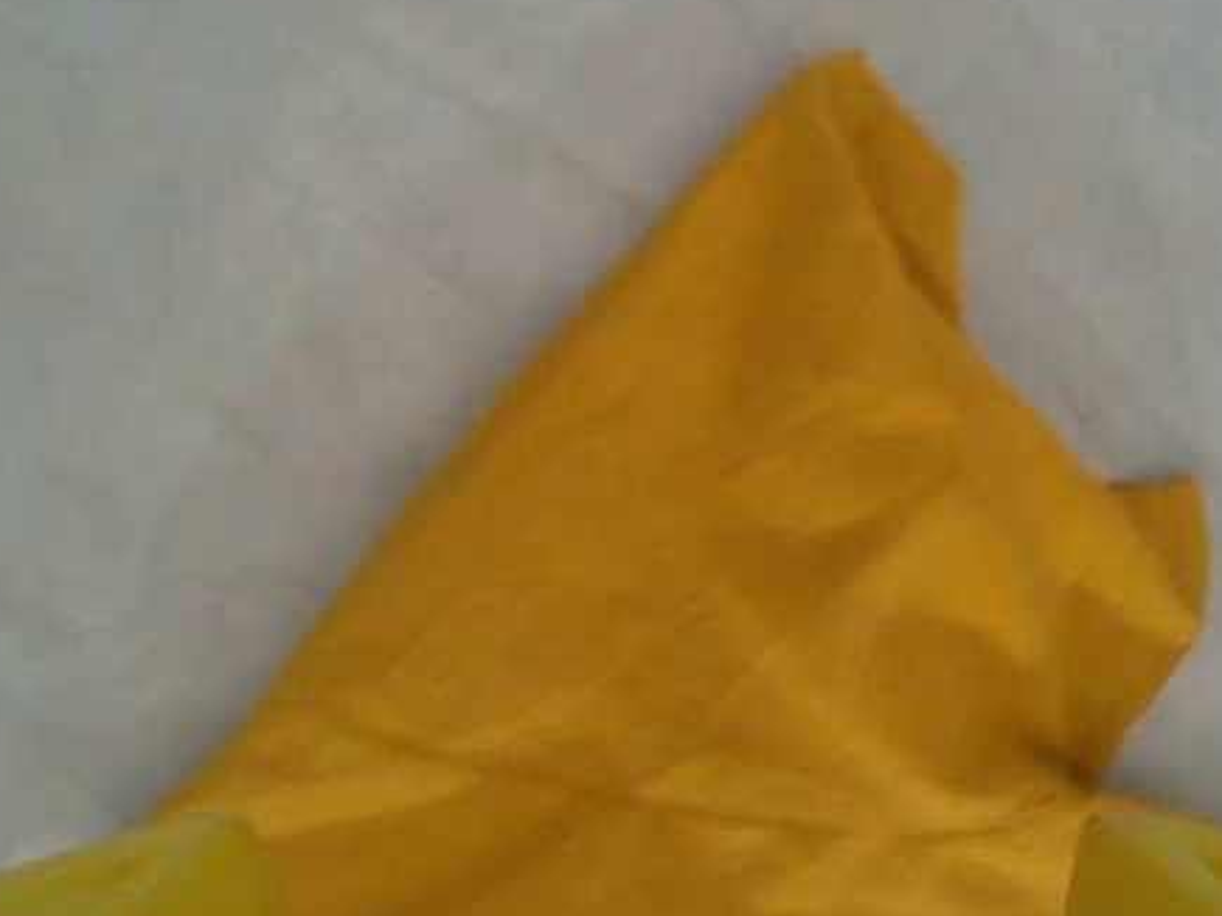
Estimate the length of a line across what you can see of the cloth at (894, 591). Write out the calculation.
Actual size ≈ 19.9 cm
Edge pixels: (344, 591), (1203, 591)
Size in pixels = 1203 − 344 = 859 px
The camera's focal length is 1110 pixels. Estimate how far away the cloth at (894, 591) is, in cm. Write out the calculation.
Distance from the camera = focal length × actual size / size in pixels = 1110 × 19.9 / 859 = 25.7 cm
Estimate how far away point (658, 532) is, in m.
0.24
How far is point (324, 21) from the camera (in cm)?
22.5
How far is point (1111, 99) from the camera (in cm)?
24.9
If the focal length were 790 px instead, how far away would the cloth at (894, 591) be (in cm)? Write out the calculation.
Distance from the camera = focal length × actual size / size in pixels = 790 × 19.9 / 859 = 18.3 cm
